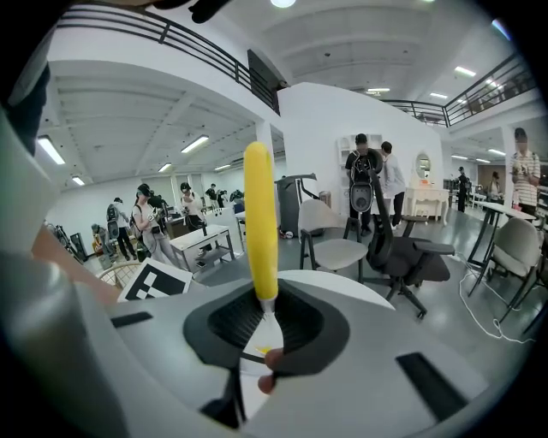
I want the one farther from the camera, the spot seen at (259, 223) or the point at (229, 133). Tell me briefly.
The point at (229, 133), it's more distant.
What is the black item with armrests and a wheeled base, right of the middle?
It is an office chair.
Need the farther of the point at (216, 164) and the point at (330, 162) from the camera. Tell me briefly.
The point at (216, 164) is more distant.
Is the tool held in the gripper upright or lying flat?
It is upright.
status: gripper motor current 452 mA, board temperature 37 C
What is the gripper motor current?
The gripper motor current is 452 mA.
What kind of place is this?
A large indoor workspace with white walls
